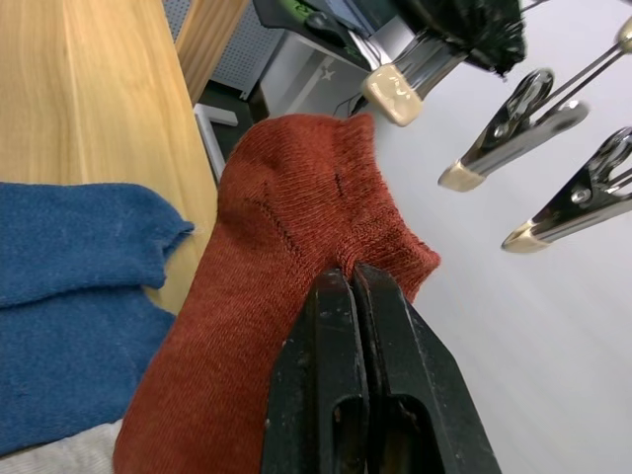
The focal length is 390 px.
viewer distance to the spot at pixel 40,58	0.332 metres.
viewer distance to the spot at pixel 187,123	0.398 metres.
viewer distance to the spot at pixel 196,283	0.124 metres.
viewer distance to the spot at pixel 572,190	0.175 metres.
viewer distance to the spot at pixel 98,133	0.322 metres.
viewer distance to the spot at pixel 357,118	0.126 metres.
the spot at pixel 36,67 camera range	0.324 metres.
